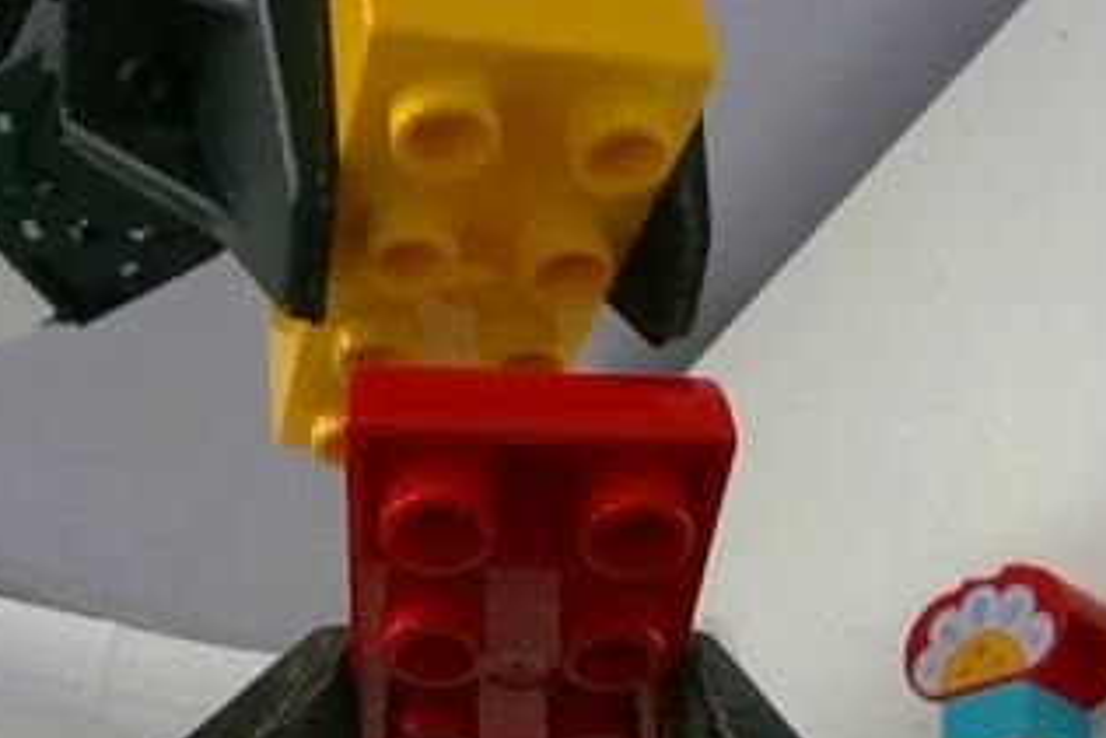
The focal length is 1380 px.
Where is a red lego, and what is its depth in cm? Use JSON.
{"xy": [530, 508], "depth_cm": 11.8}
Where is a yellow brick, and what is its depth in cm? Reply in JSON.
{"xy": [523, 47], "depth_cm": 11.5}
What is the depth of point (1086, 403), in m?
0.47
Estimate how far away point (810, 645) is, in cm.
54.4
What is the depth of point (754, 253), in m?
0.71
